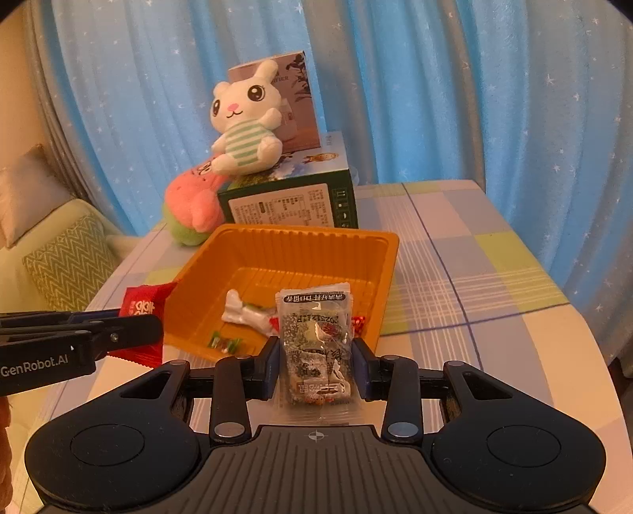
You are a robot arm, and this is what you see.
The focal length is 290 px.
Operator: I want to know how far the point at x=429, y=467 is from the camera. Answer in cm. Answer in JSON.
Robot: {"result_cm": 4.6}
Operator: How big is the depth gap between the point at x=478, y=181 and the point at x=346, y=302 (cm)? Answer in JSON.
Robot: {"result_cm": 42.2}
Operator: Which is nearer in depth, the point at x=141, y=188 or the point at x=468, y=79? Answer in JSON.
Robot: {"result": "point at x=468, y=79"}
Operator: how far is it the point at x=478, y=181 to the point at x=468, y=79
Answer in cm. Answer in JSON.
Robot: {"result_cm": 23.3}
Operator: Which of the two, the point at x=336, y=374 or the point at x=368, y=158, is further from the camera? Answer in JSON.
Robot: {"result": "point at x=368, y=158"}
